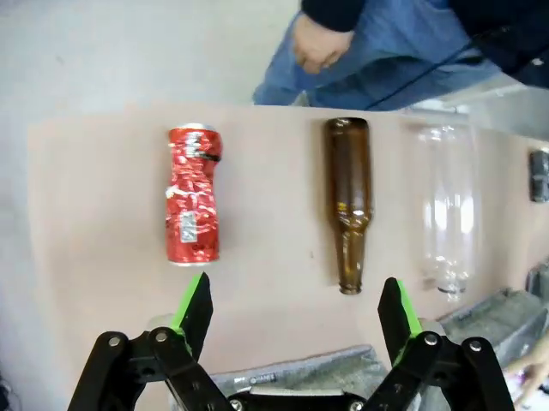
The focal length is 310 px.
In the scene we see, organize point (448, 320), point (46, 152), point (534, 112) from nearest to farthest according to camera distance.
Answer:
point (46, 152)
point (448, 320)
point (534, 112)

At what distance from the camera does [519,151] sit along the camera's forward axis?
1.563ft

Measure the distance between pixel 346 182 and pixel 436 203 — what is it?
0.609 ft

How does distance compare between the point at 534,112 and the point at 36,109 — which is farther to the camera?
the point at 534,112

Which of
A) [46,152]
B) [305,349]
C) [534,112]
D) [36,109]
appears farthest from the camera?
[534,112]

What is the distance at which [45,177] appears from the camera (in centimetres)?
27.2

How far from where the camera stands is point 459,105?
1.50 m

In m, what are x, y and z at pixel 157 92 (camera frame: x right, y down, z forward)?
(-0.443, -0.448, 1.066)

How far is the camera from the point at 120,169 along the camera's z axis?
0.970 feet

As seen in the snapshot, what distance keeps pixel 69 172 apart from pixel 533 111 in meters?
2.81

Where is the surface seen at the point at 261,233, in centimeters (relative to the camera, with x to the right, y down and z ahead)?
(-1.4, 2.6, 34.0)

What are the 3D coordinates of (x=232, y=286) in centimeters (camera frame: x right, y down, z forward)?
(-4.7, 8.4, 33.4)

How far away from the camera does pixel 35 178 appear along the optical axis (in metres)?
0.27

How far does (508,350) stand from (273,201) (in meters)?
0.41

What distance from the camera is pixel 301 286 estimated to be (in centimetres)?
35.6

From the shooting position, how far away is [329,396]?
7.8 centimetres

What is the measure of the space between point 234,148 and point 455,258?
37.0 centimetres

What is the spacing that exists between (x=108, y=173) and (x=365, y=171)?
0.889 ft

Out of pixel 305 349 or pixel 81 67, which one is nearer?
pixel 305 349

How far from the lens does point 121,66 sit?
101.6 centimetres

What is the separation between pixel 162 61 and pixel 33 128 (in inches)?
37.31

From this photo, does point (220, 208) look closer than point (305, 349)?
Yes

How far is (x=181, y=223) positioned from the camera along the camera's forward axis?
0.886 ft
